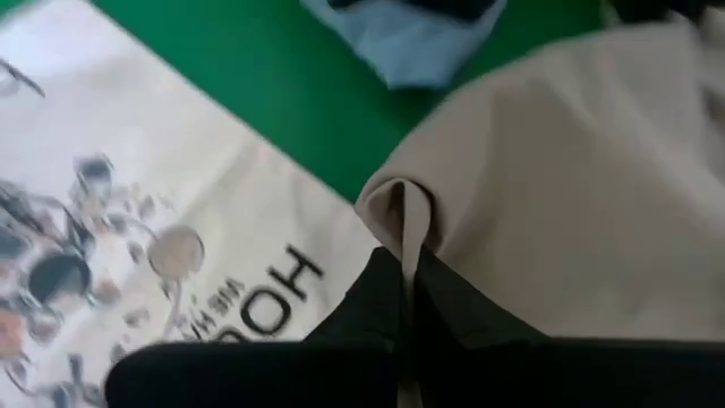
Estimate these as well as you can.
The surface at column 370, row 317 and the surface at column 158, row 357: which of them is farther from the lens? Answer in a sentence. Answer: Comparing the surface at column 158, row 357 and the surface at column 370, row 317, the more distant object is the surface at column 370, row 317.
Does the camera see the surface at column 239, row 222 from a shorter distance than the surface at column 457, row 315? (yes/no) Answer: no
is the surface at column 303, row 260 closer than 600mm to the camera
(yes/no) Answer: yes
